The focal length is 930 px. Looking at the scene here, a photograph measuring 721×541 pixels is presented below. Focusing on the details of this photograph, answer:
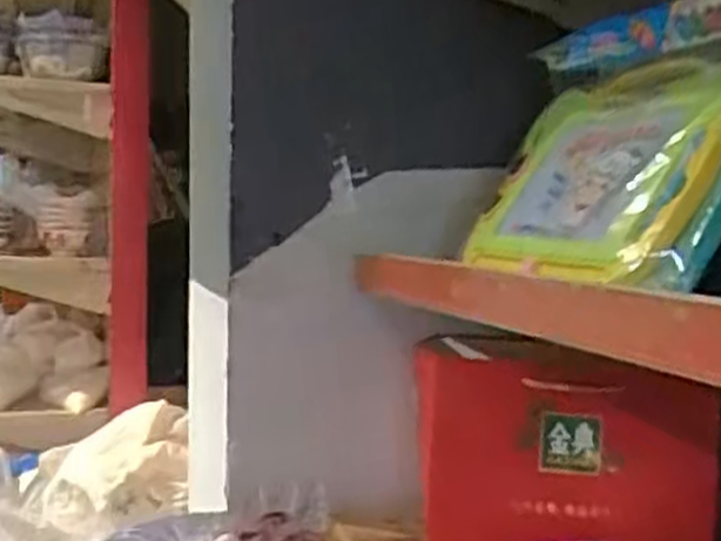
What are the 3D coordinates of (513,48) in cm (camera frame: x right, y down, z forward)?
(21.0, -30.5, 127.3)

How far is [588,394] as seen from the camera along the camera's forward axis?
3.270 ft

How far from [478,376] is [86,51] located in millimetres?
1451

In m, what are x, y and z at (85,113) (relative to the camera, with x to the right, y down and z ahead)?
(-0.610, -0.349, 2.050)

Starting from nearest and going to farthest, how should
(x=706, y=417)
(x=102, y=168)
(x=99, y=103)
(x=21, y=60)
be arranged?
(x=706, y=417) → (x=99, y=103) → (x=21, y=60) → (x=102, y=168)

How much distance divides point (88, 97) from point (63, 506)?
101.1 centimetres

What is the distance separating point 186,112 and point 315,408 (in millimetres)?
1512

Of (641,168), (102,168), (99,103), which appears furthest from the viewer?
(102,168)

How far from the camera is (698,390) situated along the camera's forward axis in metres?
0.972

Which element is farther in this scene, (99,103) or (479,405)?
(99,103)

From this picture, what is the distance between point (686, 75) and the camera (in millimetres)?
812

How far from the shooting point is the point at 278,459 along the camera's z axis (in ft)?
3.852

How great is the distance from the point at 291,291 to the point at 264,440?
0.673 ft

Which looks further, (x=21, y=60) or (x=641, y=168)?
(x=21, y=60)

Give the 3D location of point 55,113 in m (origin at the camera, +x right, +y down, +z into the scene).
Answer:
(-0.698, -0.361, 2.119)

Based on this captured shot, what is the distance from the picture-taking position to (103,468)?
179.8cm

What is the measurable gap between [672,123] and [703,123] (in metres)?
0.037

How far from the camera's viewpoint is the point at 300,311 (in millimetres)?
1101

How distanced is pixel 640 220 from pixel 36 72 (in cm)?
181.4

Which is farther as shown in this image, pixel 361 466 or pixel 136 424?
pixel 136 424

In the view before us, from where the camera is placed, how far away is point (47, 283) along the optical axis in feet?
6.954

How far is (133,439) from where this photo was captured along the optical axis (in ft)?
5.992

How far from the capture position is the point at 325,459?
1166mm
